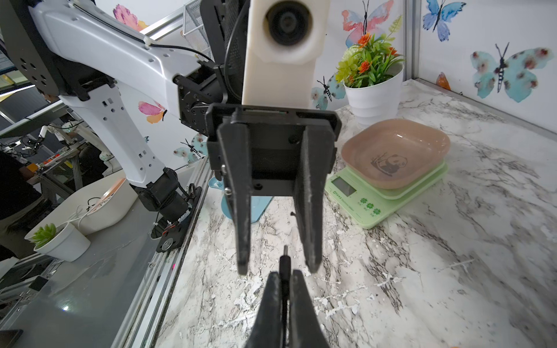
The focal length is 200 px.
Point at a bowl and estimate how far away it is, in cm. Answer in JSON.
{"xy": [397, 149], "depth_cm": 36.3}
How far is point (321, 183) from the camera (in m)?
0.124
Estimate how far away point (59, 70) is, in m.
0.260
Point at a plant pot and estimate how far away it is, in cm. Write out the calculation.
Pixel: (68, 244)
Endpoints: (54, 237), (74, 259)
Apparent size = √((74 - 54)² + (259 - 237)²) = 30 px
True size ≈ 8.5 cm
Distance = focal length · true size / apparent size = 200 · 8.5 / 30 = 56.7 cm
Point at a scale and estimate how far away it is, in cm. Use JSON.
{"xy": [368, 203], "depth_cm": 32.8}
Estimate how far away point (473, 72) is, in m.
0.445
